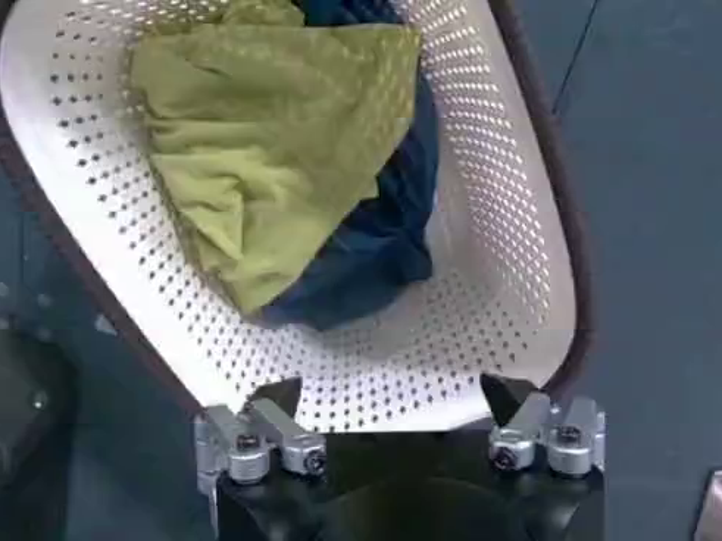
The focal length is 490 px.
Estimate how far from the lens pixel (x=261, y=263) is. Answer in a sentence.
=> It's 39 cm away.
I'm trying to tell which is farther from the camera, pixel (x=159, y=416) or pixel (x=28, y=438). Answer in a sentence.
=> Pixel (x=159, y=416) is further away.
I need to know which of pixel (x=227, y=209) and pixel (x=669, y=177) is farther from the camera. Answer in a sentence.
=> That would be pixel (x=669, y=177).
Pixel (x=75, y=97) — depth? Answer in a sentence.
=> I'd say 32 cm.
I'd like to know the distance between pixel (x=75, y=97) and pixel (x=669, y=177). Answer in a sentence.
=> I get 59 cm.
